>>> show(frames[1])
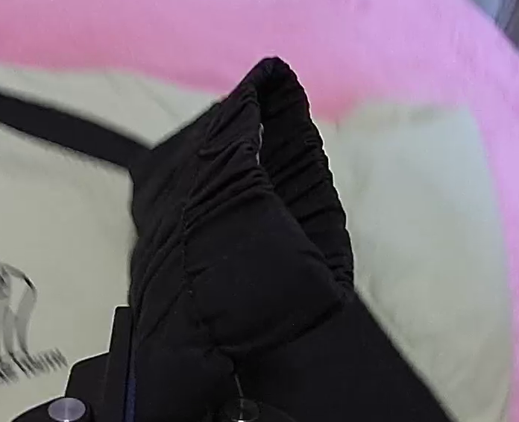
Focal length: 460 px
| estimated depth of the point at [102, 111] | 257 millimeters. |
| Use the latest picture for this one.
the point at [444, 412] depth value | 181 millimeters. |
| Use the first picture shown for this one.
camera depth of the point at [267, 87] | 141 millimeters. |
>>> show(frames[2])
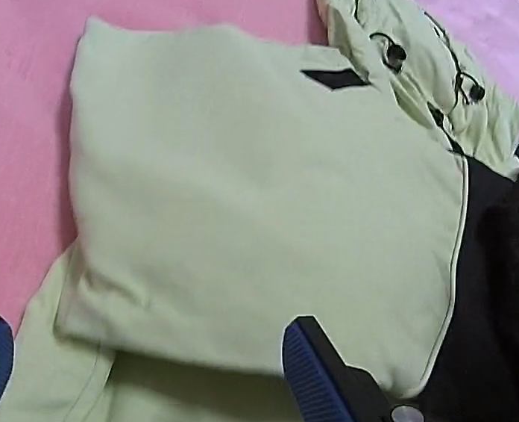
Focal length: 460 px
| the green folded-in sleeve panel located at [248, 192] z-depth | 207 millimeters. |
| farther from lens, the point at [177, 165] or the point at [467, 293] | The point at [467, 293]. |
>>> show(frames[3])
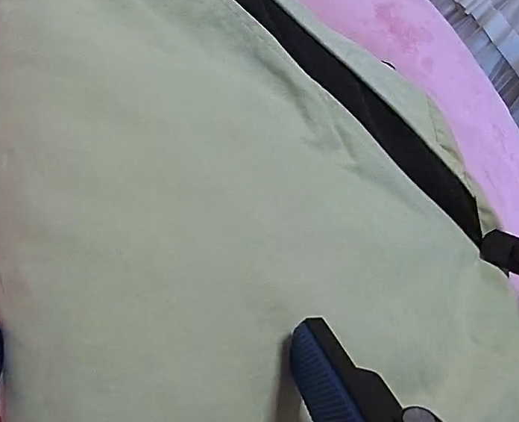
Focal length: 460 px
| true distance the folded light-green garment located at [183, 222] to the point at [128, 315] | 34 millimeters. |
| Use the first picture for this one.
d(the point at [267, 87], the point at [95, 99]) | 160 millimeters. |
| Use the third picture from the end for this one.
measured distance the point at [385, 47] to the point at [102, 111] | 258 millimeters. |
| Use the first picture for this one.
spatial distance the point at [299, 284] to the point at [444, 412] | 133 millimeters. |
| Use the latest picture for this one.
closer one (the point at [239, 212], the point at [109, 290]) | The point at [109, 290]. |
